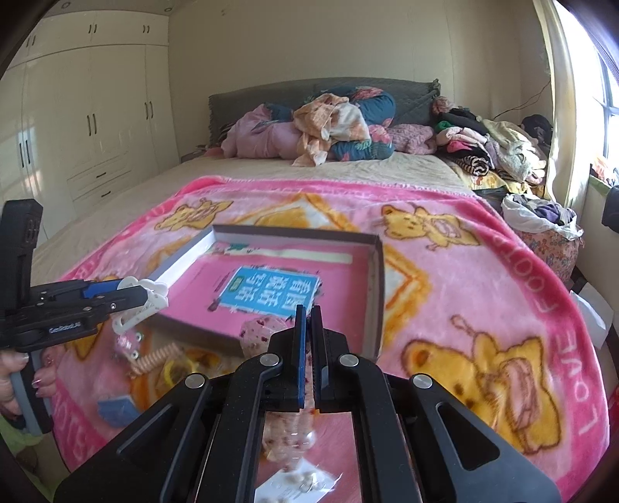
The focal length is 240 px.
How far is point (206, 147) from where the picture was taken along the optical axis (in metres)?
2.27

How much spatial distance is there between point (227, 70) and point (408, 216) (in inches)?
101.03

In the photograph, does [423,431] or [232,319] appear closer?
[423,431]

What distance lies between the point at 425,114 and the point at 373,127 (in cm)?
89.3

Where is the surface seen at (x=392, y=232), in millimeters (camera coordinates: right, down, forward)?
(163, -41, 430)

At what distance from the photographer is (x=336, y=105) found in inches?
41.82

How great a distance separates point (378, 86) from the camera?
1.55 meters

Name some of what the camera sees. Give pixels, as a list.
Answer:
- earring card (294, 484)
- spotted fabric bow (257, 333)

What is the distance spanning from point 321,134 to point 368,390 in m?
1.18

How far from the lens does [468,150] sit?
3.713 ft

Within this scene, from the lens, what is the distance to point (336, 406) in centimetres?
6.4

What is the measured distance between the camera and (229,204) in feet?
1.98

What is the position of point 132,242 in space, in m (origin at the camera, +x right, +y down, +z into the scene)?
(-0.426, -0.029, 0.464)

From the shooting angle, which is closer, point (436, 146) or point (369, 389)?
point (369, 389)

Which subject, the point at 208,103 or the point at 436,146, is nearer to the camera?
the point at 436,146

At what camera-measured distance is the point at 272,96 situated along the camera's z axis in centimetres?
178.1

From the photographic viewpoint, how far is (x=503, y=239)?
0.34m

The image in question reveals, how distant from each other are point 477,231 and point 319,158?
83.0cm
